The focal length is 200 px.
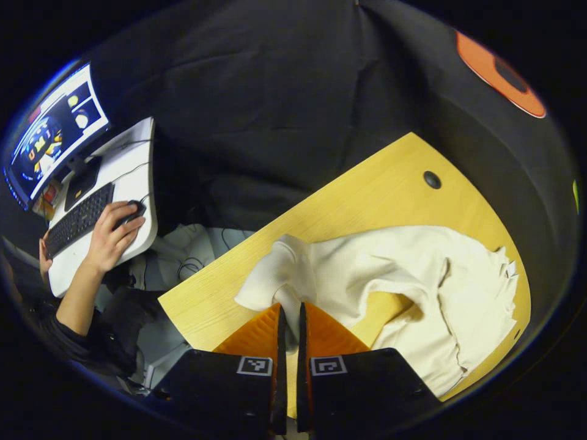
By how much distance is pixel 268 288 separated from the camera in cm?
15.6

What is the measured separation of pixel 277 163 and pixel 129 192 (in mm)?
573

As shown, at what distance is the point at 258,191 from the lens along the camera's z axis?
3.032 ft

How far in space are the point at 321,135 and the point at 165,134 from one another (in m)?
0.614

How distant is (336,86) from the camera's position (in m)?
0.448

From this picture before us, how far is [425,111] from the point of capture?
13.95 inches

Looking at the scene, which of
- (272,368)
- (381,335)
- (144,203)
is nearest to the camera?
(272,368)

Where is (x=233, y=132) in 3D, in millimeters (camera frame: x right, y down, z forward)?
(-217, -364, 624)

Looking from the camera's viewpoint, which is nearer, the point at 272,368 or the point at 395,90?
the point at 272,368

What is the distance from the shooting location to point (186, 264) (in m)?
1.056

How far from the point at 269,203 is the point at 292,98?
23.65 inches

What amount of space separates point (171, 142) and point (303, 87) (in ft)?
1.828

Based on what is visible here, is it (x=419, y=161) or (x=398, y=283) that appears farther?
(x=419, y=161)

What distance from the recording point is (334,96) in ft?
1.599

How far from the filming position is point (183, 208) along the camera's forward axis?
1022 millimetres

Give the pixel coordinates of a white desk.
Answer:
(117, 195)

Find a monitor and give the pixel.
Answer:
(55,131)

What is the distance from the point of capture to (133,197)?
33.6cm

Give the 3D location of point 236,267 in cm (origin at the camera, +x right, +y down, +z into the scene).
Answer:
(-8.8, 8.2, 28.4)
